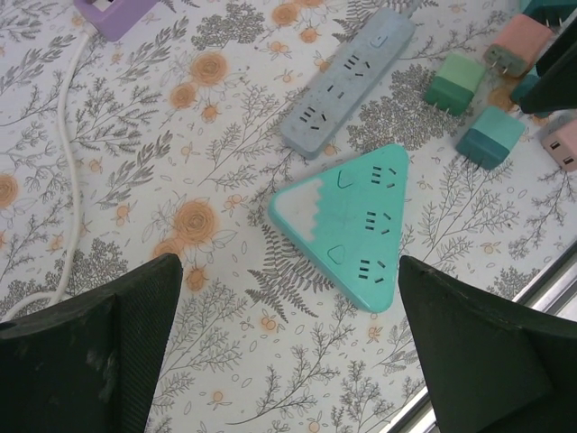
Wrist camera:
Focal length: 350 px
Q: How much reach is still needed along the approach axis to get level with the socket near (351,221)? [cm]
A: about 11.3 cm
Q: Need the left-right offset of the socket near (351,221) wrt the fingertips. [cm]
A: right 5.4 cm
